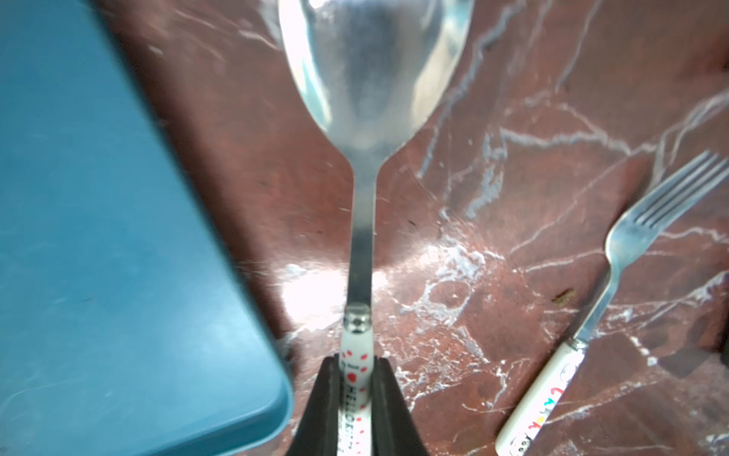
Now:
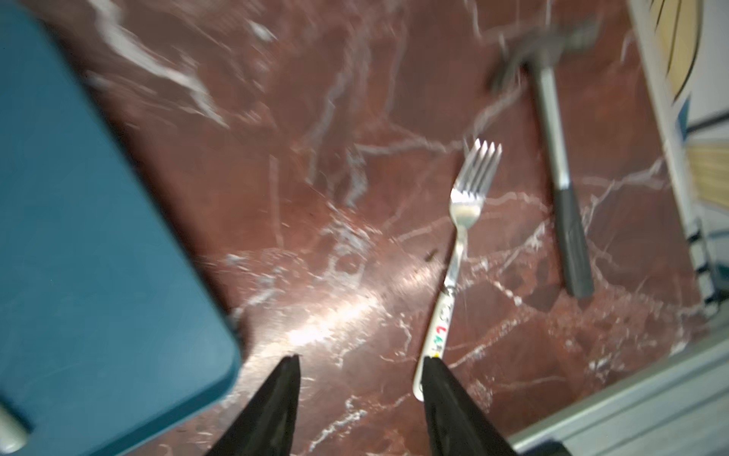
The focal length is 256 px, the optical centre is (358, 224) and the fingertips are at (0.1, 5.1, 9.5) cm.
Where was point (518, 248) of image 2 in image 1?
[678, 299]
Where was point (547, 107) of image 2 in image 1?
out of view
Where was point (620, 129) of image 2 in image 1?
out of view
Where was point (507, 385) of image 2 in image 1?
[603, 448]
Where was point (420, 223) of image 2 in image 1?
[560, 252]
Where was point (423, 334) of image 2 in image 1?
[524, 387]
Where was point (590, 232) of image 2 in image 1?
out of view
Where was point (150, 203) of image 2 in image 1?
[178, 180]
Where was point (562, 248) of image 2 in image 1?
out of view
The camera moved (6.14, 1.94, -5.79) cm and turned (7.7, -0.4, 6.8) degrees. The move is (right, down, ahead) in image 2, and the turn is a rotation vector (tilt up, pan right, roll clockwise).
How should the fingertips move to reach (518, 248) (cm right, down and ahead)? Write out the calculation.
Match in image 1: (678, 299)
Lens distortion: small
Corrected for the turn = (678, 299) rotated by (-7.7, 0.4, -6.8) degrees = (705, 297)
Disparity in x = 705 - 518 = 187 px
Pixels from centre = 705 - 358 = 347 px
Depth = (focal length * move right - pixels from centre * move ahead) / disparity = (256 * 6.14 - 347 * (-5.79)) / 187 = (1571.84 - (-2009.13)) / 187 = 3580.97 / 187 = 19.1 cm
Right of the camera = (x - centre x) * depth / focal length = (518 - 358) * 19.1 / 256 = 11.9 cm
Down from the camera = (y - centre y) * depth / focal length = (248 - 224) * 19.1 / 256 = 1.8 cm
Offset = (right, down, depth) - fingertips = (11.9, 1.8, 19.1) - (0.1, 5.1, 9.5) = (11.8, -3.3, 9.6) cm
Between the fingers? no
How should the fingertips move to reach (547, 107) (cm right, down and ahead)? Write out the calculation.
Match in image 1: out of view, so can't triangulate
Depth: about 16.7 cm
Right of the camera: about 12.3 cm
Down from the camera: about -7.2 cm
Offset = (right, down, depth) - fingertips = (12.3, -7.2, 16.7) - (0.1, 5.1, 9.5) = (12.2, -12.3, 7.2) cm
Between the fingers? no
